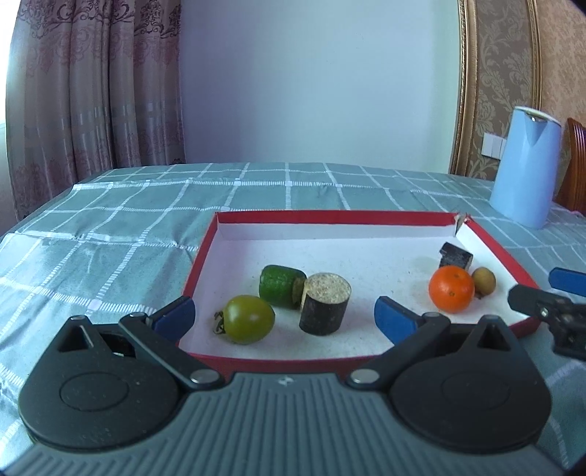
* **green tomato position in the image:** (248, 319)
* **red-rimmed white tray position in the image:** (278, 216)
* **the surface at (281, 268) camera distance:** 21.3 centimetres.
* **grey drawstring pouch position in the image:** Not visible.
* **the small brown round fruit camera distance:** 21.3 centimetres.
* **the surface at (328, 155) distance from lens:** 111.9 centimetres.
